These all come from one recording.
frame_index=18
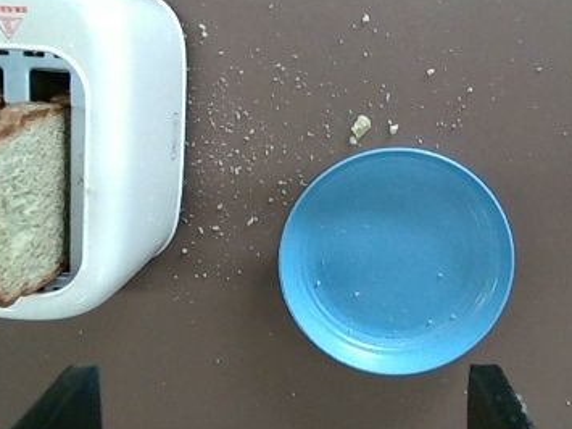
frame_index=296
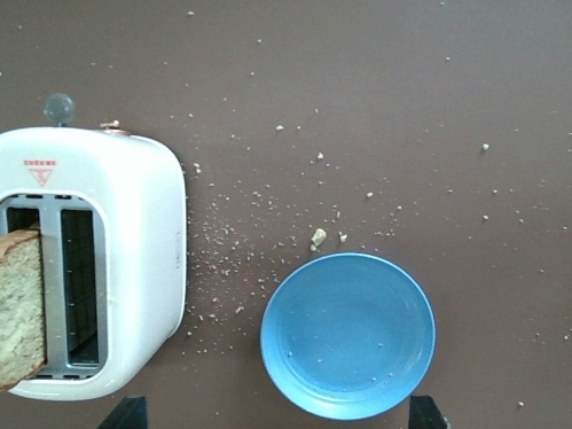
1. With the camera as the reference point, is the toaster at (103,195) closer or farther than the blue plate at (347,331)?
closer
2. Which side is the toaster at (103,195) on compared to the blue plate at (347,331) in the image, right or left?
left
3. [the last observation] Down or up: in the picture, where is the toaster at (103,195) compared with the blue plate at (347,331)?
up
